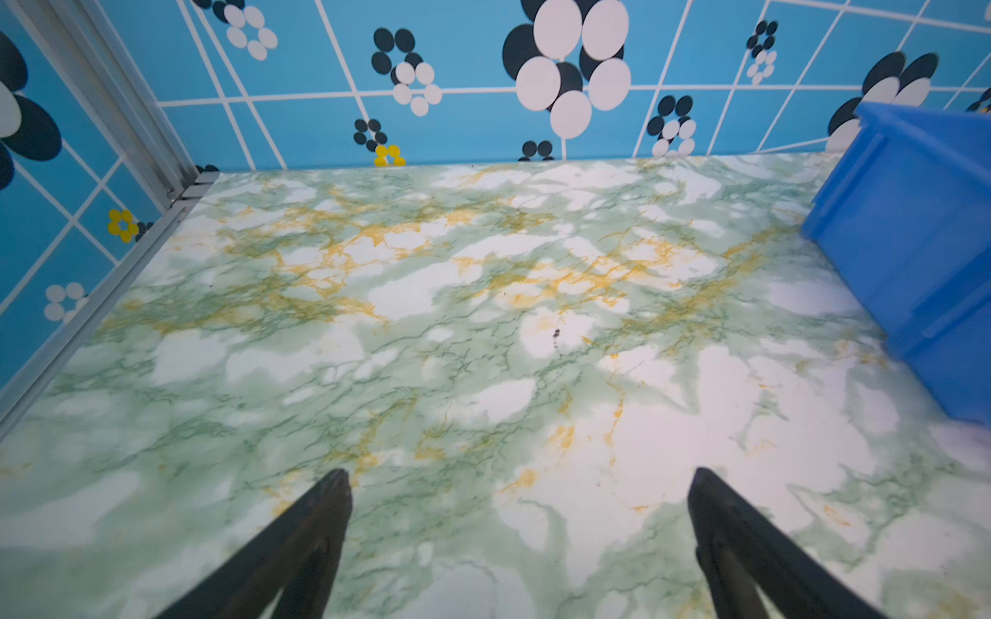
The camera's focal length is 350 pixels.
For the tool tip to get to the blue bin located at 899,217, move it 12in right, 1in up and 8in forward.
